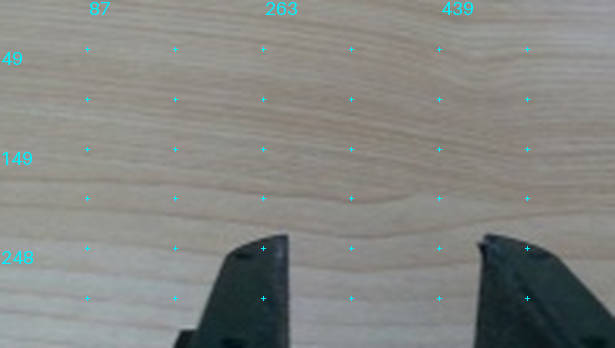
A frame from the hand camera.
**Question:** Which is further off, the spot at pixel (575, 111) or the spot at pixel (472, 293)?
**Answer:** The spot at pixel (575, 111).

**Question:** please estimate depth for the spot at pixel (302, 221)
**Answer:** 6.4 in.

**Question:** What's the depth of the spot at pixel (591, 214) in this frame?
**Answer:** 6.3 in.

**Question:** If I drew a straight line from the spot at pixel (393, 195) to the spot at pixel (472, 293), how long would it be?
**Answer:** 1.2 in.

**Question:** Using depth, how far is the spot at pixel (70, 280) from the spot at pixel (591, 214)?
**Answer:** 4.9 in.

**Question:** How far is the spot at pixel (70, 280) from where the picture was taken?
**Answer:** 6.1 in.

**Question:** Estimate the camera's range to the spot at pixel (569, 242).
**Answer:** 6.2 in.

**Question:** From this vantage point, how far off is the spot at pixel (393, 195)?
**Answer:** 6.5 in.

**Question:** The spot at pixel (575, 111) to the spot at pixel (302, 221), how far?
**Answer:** 3.1 in.

